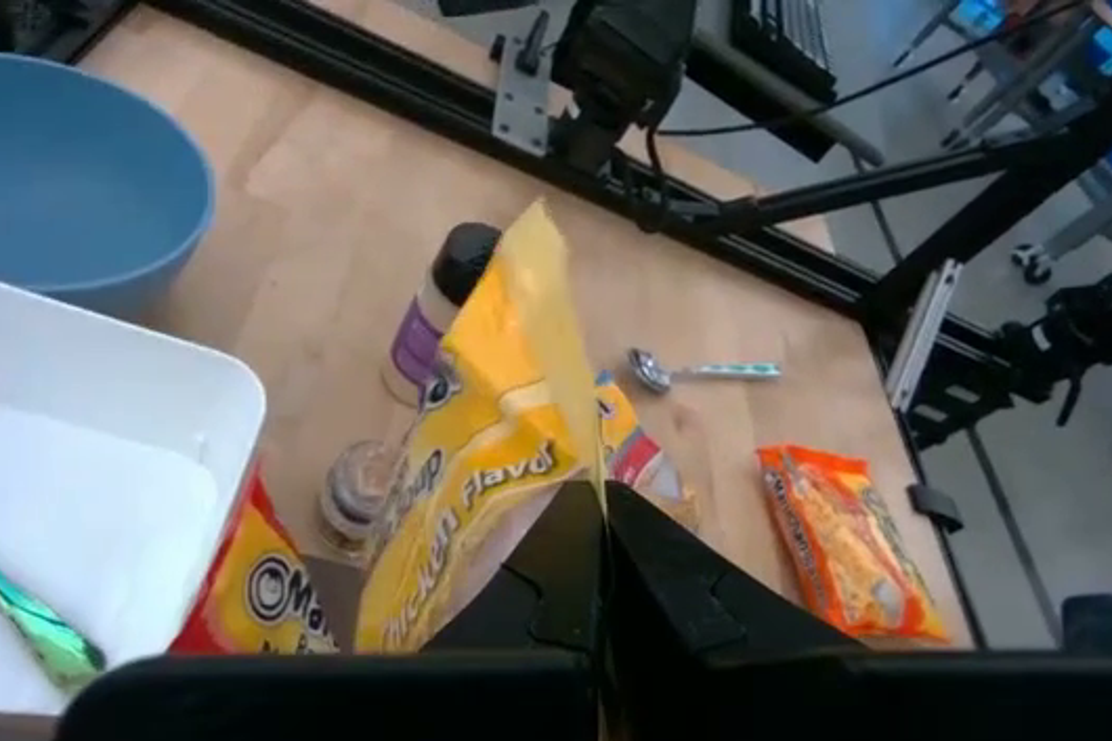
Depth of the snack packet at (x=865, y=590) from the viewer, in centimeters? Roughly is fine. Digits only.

43

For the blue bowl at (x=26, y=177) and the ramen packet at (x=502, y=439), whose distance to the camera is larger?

blue bowl

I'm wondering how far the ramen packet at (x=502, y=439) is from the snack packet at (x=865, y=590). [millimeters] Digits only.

394

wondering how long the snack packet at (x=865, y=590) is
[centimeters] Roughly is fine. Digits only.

14

